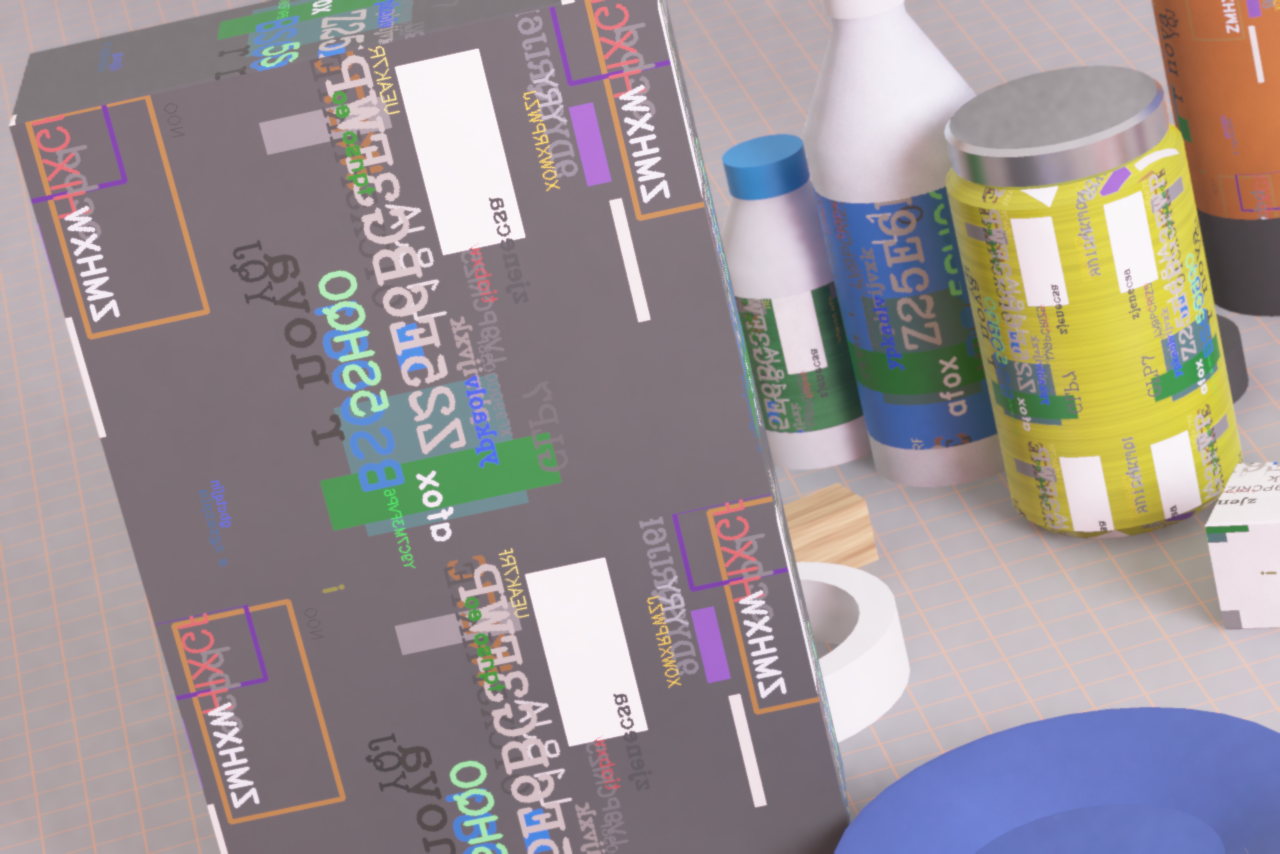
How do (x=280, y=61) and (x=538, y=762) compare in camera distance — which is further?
(x=538, y=762)

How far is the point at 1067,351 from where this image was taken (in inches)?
64.00

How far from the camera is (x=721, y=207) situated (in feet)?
6.659

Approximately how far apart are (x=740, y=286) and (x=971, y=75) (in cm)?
39.4

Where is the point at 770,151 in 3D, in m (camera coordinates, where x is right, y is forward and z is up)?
(0.047, 1.741, 0.100)

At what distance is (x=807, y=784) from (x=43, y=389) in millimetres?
621

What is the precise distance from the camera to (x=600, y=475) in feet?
4.725

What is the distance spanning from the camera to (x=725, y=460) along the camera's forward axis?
143.9 cm

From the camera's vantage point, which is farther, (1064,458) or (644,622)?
(1064,458)

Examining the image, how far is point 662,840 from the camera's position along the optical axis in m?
1.489

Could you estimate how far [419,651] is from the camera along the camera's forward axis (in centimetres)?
146.2

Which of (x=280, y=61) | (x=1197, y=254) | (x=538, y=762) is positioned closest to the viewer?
(x=280, y=61)

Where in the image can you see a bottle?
(790, 307)

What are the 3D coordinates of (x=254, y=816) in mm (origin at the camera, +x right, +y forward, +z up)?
(-119, 1483, -120)

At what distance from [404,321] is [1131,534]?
13.53 inches

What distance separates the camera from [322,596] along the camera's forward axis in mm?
1454

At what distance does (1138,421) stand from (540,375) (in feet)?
0.945

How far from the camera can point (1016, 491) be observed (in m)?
1.674
